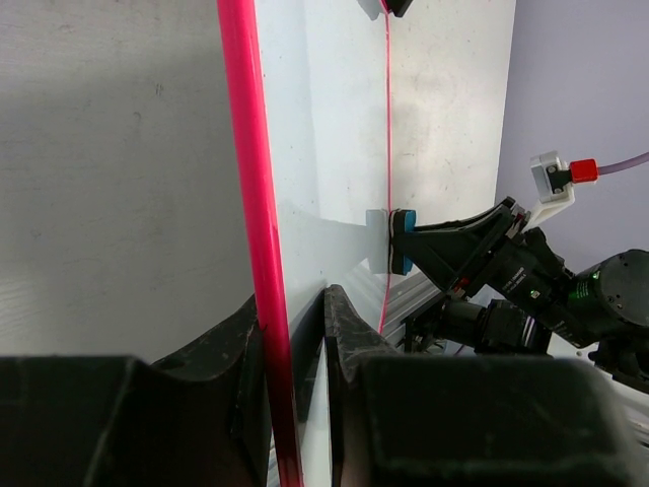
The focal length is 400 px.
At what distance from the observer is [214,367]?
0.073m

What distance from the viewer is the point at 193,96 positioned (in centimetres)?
24.0

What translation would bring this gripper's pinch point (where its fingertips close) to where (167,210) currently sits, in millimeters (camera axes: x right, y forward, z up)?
(-85, 91, 39)

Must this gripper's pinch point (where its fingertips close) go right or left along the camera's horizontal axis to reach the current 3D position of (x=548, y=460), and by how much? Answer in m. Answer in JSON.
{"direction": "right", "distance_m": 0.022}

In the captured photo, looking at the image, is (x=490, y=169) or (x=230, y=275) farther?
(x=490, y=169)

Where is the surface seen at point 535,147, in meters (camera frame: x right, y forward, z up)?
(0.398, 0.718, 0.181)

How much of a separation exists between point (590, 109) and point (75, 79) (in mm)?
752

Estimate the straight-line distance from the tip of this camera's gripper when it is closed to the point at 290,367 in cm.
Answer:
4.9

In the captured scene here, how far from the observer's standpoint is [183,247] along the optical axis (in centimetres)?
25.3

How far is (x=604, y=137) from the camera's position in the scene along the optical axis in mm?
652

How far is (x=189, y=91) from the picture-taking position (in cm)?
23.7

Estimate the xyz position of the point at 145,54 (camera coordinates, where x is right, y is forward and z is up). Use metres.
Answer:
(-0.093, 0.214, 0.105)

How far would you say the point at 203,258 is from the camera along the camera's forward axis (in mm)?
266

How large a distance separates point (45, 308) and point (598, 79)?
2.629 ft

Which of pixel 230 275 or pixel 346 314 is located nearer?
pixel 346 314

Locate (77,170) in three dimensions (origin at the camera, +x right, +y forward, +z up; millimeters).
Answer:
(-121, 199, 38)

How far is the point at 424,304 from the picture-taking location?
0.560 m

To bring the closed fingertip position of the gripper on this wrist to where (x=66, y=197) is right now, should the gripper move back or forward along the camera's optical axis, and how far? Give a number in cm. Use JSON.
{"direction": "forward", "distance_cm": 4.8}

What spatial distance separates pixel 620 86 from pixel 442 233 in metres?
0.485

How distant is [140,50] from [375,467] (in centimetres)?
24.1

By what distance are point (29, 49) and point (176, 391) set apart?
209mm

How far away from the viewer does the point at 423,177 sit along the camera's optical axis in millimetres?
493

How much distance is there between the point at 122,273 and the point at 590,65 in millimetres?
762

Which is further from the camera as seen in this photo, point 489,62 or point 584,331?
point 489,62

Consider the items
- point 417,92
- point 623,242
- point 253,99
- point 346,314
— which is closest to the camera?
point 253,99

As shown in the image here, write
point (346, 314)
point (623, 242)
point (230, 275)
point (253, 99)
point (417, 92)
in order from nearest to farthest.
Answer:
1. point (253, 99)
2. point (346, 314)
3. point (230, 275)
4. point (417, 92)
5. point (623, 242)

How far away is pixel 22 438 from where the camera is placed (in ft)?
0.098
